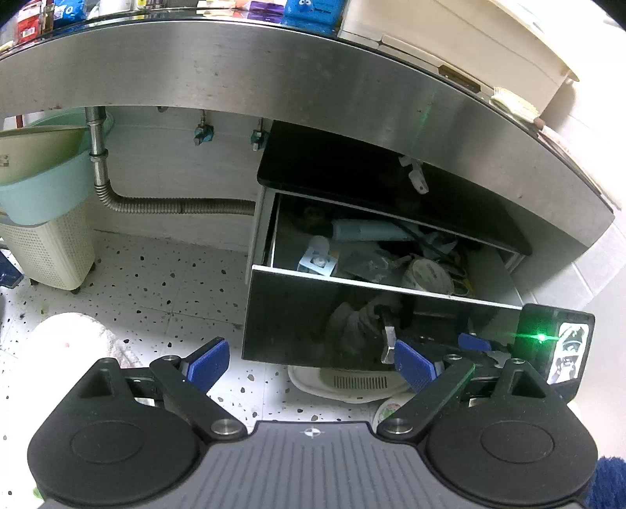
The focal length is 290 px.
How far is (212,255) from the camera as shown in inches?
37.95

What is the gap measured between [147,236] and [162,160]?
350mm

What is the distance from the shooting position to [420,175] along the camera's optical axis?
0.38m

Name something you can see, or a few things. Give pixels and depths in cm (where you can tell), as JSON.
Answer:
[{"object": "basket", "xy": [51, 251]}, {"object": "floor", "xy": [157, 286], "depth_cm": 82.8}, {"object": "drawer", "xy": [313, 309]}]

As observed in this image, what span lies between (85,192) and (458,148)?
0.68 meters

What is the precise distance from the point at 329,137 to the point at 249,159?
14.93 inches

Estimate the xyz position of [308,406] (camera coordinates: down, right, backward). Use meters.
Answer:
(0.360, -0.019, -0.722)

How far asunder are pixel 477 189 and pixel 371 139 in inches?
15.30

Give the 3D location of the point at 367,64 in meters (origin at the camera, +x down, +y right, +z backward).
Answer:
(-0.139, 0.034, -0.158)

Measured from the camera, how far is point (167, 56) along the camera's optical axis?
0.14 meters

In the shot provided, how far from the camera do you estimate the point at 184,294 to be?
840 millimetres

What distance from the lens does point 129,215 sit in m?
0.85

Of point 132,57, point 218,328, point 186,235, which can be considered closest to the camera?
point 132,57

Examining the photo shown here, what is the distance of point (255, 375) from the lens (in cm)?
74.3

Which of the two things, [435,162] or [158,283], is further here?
[158,283]

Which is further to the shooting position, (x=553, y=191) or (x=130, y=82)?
(x=553, y=191)

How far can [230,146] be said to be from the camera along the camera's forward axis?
0.70m

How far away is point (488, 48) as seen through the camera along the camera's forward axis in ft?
0.89
